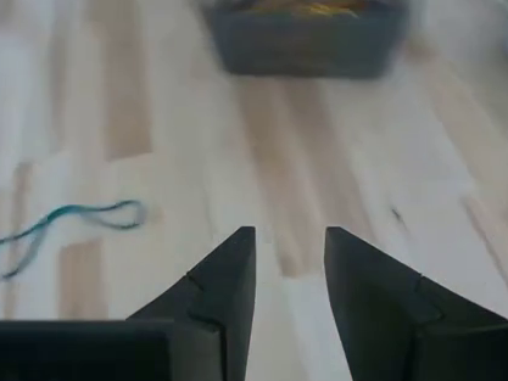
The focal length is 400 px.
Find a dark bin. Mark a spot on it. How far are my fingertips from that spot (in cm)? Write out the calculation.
Where the fingertips would meet: pixel (293, 242), depth ≈ 10.9 cm
Dark bin: pixel (310, 35), depth ≈ 34.9 cm
Forward = object depth - fingertip depth = 34.9 - 10.9 = 24.0 cm
Right of the fingertips ≈ 3.8 cm
Down from the fingertips ≈ -14.1 cm
Straight-line distance = √(forward² + right² + down²) = √(24.0² + 3.8² + (-14.1)²) = 28.1 cm
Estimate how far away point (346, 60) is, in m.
0.370
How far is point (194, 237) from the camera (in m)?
0.328
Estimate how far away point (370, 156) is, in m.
0.350
